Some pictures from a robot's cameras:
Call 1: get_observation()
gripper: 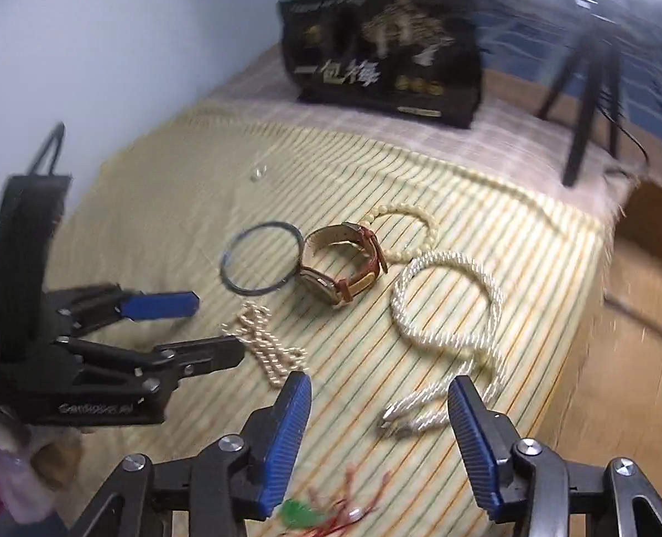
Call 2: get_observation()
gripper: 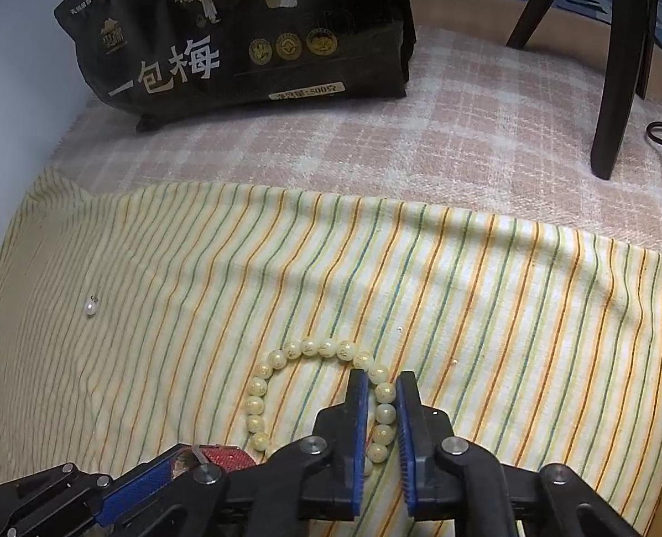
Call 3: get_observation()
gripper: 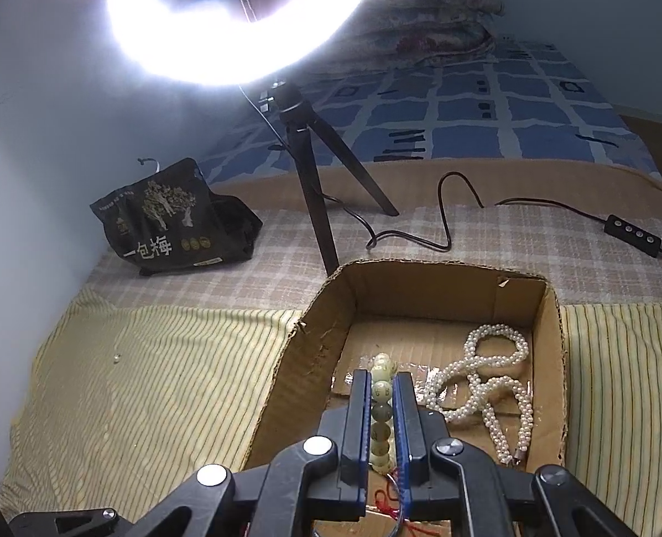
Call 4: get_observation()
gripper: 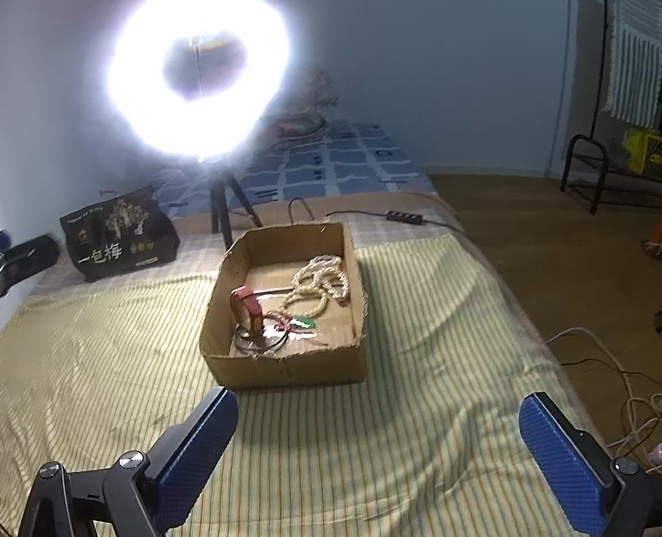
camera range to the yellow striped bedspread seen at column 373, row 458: 27.0 cm
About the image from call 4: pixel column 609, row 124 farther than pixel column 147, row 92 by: 96.3 cm
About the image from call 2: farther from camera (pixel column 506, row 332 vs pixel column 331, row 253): Pixel column 331, row 253
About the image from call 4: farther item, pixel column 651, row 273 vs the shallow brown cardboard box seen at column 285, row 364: Pixel column 651, row 273
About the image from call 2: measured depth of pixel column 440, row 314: 12.0 cm
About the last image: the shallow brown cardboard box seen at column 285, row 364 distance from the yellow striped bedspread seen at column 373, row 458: 12.0 cm
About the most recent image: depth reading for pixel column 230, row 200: 86.1 cm
